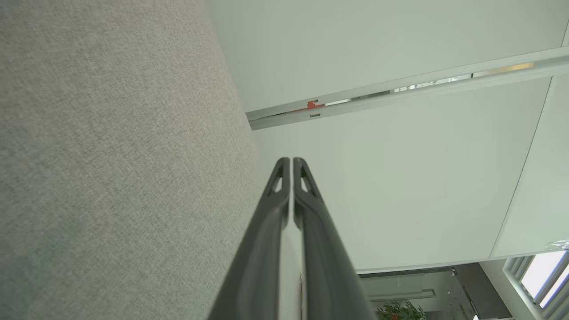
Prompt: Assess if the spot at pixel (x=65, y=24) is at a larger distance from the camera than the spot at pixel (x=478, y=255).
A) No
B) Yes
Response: A

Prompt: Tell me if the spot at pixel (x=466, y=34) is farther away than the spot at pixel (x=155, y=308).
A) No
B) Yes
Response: B

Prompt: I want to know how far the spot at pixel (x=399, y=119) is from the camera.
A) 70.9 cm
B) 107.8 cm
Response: A

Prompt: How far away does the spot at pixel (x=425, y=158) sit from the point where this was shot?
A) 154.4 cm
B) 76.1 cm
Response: B

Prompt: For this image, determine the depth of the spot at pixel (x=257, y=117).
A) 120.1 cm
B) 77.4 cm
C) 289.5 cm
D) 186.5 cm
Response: B

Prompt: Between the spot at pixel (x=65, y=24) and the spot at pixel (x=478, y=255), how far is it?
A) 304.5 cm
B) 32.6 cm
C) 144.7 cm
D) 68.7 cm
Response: C

